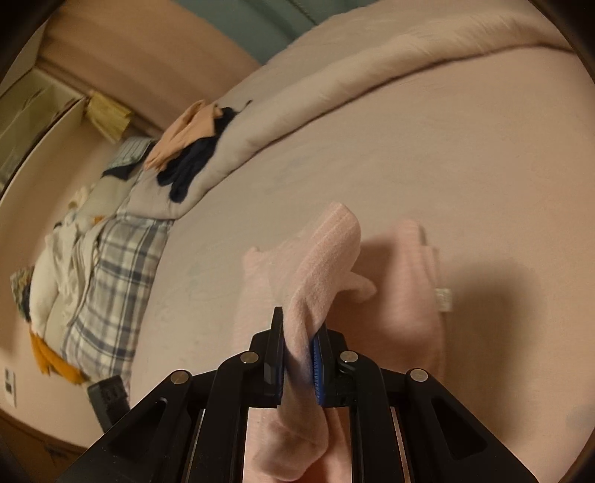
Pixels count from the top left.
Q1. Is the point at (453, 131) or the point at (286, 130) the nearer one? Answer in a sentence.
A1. The point at (453, 131) is closer.

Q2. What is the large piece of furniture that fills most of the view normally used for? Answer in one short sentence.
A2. It is a bed, which is normally used for sleeping or resting.

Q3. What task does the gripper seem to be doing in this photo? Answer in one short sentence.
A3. It seems to be picking up or folding a pink piece of fabric.

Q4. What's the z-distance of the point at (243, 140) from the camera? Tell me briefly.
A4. About 0.447 metres from the camera.

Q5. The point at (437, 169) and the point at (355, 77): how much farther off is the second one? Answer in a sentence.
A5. That's about 0.095 metres.

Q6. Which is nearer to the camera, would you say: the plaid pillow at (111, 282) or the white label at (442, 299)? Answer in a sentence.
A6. I'd say the white label.

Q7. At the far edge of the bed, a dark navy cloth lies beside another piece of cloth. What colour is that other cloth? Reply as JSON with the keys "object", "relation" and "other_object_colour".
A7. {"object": "dark navy cloth", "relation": "next to", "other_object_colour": "peach-orange"}

